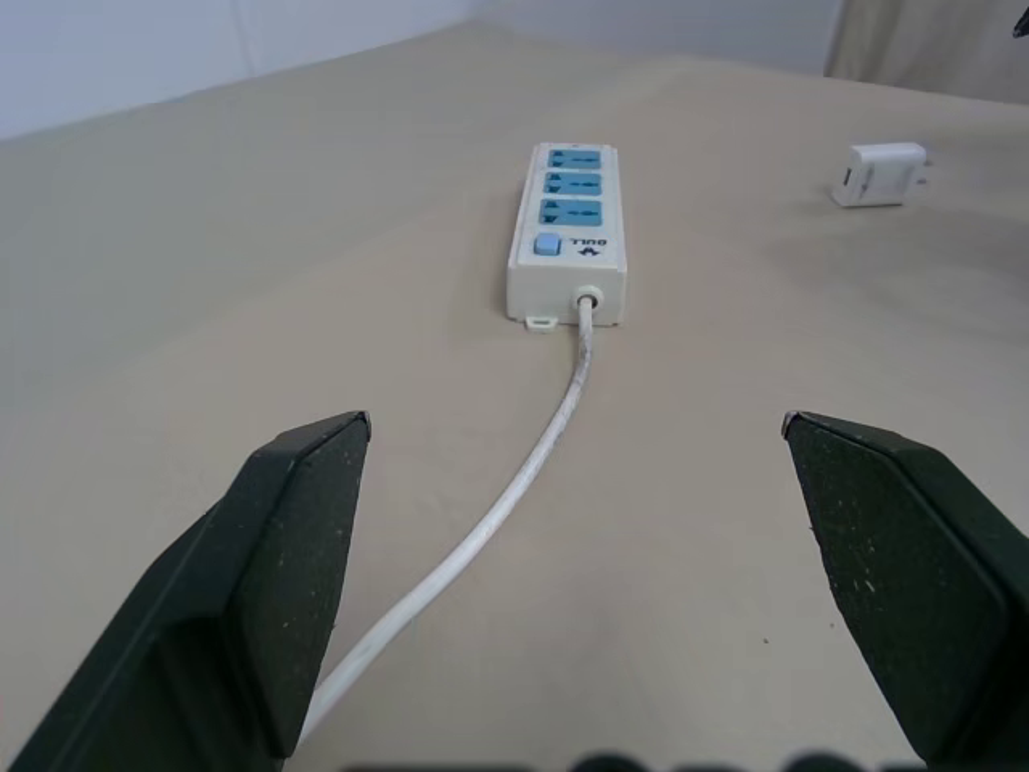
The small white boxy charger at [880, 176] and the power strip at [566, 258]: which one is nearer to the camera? power strip
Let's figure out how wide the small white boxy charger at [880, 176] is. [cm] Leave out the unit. 4.9
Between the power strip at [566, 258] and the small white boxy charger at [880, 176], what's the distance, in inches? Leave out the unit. 9.3
